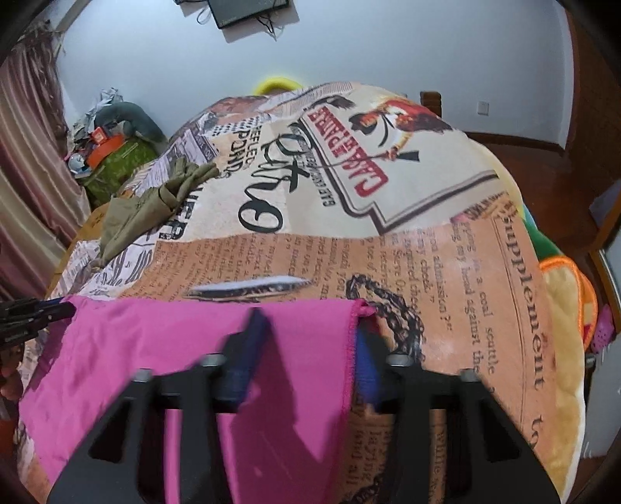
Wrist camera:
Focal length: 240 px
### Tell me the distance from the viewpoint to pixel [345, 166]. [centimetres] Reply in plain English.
Its depth is about 27.6 centimetres.

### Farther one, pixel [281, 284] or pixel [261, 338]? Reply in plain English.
Pixel [281, 284] sits farther back.

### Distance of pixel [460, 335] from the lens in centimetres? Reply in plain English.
Pixel [460, 335] sits about 13.0 centimetres away.

